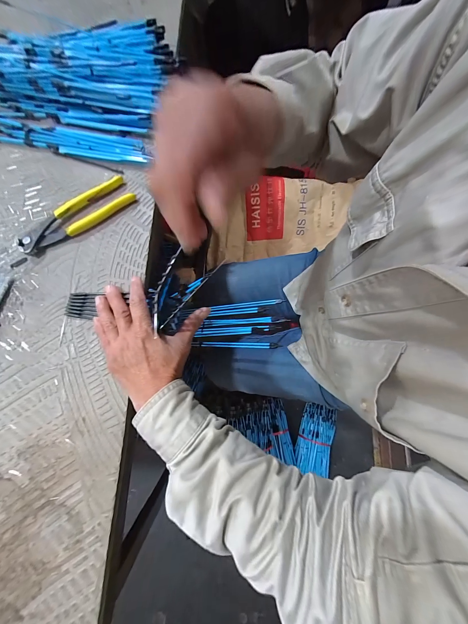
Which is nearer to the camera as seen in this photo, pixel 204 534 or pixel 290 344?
pixel 204 534

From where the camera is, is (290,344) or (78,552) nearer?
(78,552)

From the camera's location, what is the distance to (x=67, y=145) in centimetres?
33.9

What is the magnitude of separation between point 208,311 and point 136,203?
202 millimetres

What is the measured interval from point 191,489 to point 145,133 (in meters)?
0.468

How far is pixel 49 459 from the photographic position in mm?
254

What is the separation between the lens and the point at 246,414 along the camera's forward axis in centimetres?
73.5

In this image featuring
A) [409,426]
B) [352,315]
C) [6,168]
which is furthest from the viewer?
[6,168]

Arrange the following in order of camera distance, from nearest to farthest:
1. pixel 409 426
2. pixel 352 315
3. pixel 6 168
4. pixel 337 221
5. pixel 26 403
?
pixel 409 426 → pixel 352 315 → pixel 26 403 → pixel 6 168 → pixel 337 221

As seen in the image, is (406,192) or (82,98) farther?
(82,98)

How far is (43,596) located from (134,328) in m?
0.283

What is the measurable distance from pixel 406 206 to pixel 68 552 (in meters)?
0.456

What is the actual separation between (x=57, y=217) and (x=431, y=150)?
1.350 feet

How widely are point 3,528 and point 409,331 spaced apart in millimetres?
444

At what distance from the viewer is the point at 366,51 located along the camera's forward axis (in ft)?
0.657

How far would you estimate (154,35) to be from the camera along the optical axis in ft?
1.182

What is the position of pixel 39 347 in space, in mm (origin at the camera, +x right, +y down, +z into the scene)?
(-247, 45, 282)

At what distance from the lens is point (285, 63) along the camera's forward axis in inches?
7.99

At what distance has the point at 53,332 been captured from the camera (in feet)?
0.940

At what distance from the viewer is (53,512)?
24.2 centimetres

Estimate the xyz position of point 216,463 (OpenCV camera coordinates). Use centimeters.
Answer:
(-1.6, 13.6, 20.0)

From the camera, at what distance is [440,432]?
0.506 feet

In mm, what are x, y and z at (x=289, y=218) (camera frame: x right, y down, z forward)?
(232, -393, 938)
